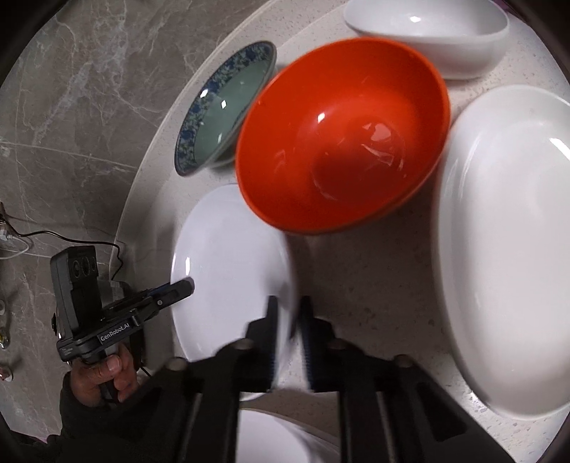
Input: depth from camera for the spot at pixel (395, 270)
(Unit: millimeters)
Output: 104
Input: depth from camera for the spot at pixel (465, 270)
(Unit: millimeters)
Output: 79
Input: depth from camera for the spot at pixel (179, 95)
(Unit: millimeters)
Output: 227
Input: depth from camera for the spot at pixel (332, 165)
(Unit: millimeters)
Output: 121
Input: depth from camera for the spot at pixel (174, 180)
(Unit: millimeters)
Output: 324
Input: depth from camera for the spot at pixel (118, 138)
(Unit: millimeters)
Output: 242
